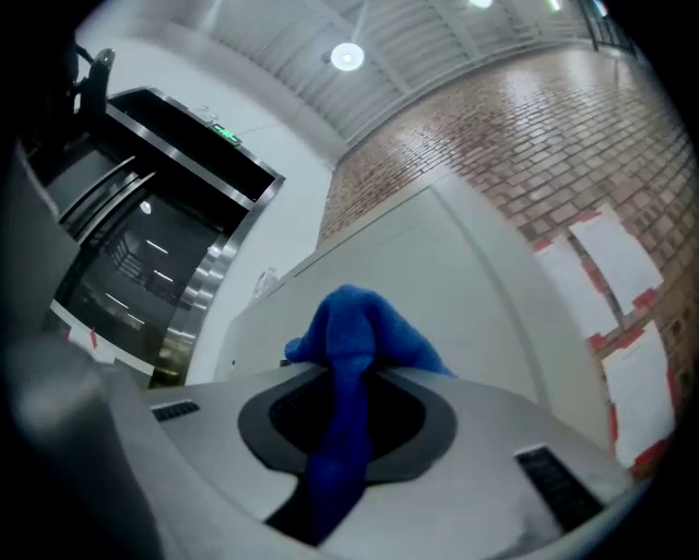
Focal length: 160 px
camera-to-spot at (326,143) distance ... 110 in
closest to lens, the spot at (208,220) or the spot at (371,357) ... the spot at (371,357)
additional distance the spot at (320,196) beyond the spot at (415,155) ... 35 in
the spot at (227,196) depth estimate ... 36 in
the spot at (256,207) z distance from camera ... 42 in
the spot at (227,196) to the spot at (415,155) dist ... 54 in
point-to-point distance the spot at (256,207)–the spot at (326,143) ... 110 in
